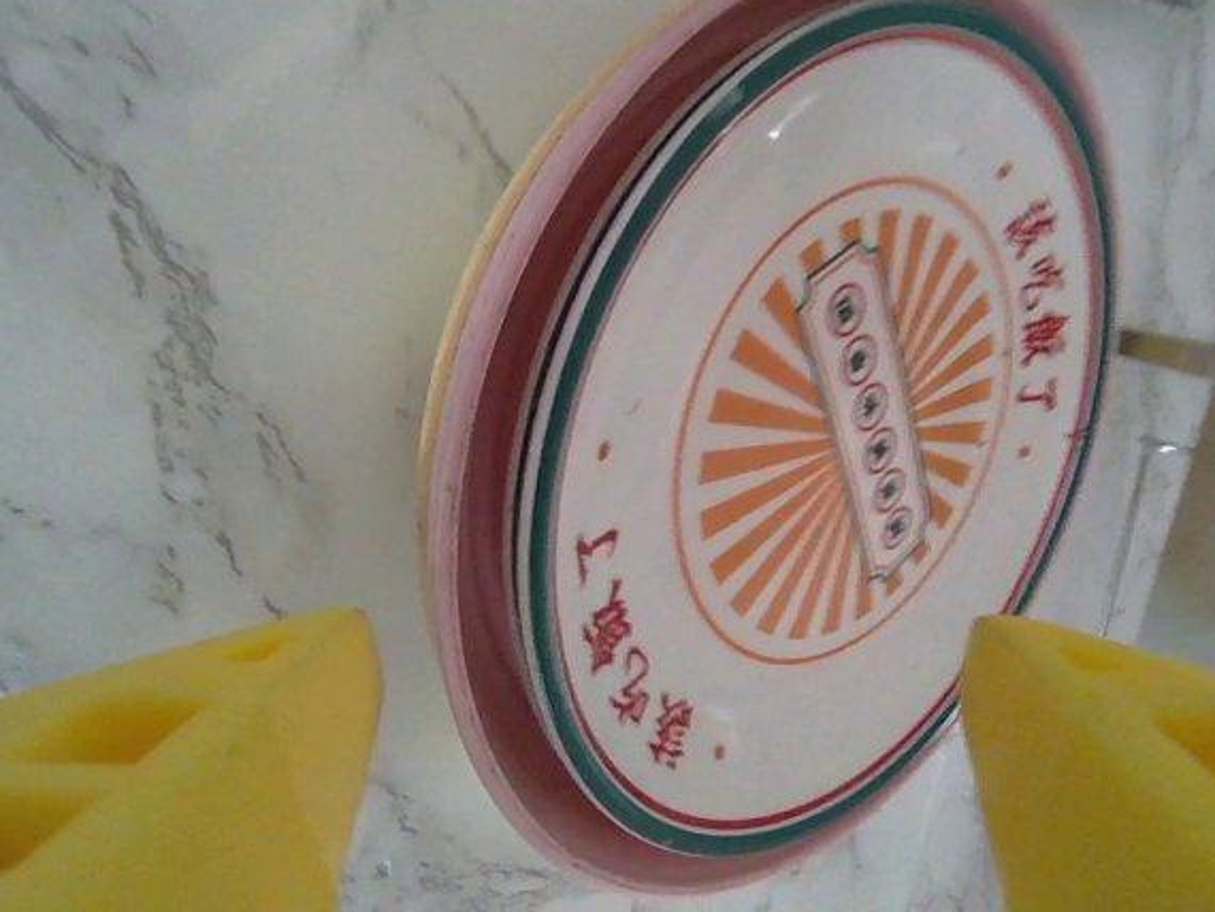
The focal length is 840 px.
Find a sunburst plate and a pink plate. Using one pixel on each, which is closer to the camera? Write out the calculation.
Sunburst plate: at (836, 422), depth ~ 18.1 cm
Pink plate: at (484, 593), depth ~ 12.7 cm
Compare the depths: 12.7 < 18.1
Closer to the camera: pink plate
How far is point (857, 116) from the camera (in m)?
0.153
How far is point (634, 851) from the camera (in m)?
0.160
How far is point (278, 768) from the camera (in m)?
0.073
